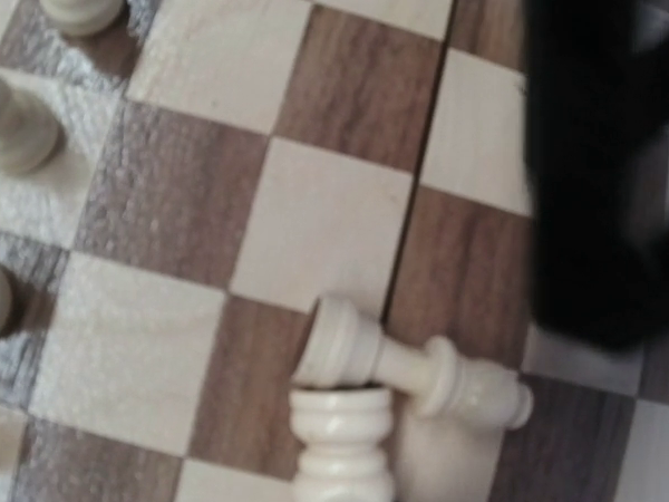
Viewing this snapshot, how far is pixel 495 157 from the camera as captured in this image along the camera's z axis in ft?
0.369

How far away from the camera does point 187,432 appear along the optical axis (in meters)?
0.097

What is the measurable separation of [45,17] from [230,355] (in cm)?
7.7

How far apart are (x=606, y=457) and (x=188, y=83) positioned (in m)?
0.114

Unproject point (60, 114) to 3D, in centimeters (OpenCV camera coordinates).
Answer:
(-5.3, -2.6, 10.1)

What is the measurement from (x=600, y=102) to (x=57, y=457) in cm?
10.0

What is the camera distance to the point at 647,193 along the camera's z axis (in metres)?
0.118

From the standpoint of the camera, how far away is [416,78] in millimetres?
112

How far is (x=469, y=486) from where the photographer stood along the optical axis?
0.103 m

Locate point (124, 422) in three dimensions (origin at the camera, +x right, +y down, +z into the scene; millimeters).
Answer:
(-37, 31, 96)

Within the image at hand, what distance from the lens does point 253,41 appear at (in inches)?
4.26

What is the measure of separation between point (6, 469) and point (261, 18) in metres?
0.099

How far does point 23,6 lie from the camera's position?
103mm

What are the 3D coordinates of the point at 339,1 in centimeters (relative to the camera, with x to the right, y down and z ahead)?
(0.1, -5.2, 11.2)

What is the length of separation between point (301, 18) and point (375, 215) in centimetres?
4.3

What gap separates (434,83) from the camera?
0.113m

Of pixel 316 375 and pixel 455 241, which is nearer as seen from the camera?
pixel 316 375

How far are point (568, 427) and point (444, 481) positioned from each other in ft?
0.093

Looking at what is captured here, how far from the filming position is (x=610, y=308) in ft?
0.211
